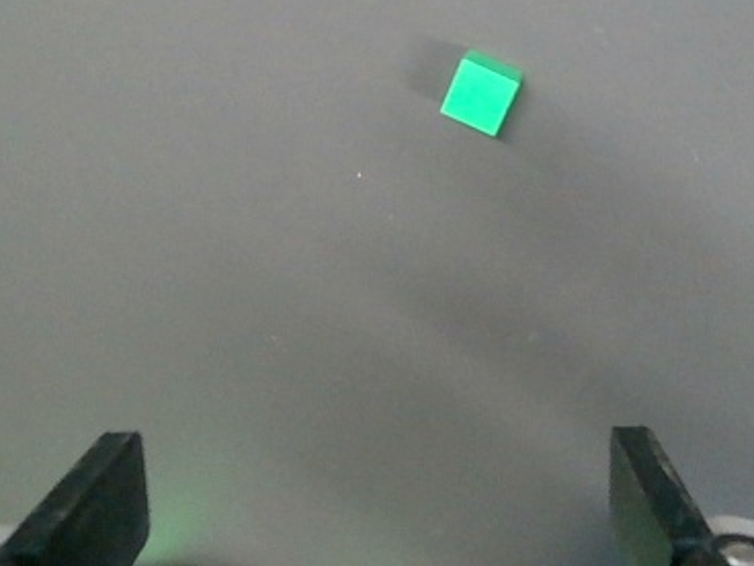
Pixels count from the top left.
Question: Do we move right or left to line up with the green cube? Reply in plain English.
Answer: Right, no doubt.

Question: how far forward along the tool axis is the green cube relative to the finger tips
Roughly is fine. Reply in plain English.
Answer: Roughly 12 in.

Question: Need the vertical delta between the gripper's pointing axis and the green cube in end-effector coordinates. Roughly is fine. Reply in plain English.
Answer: I'd say 4 in up.

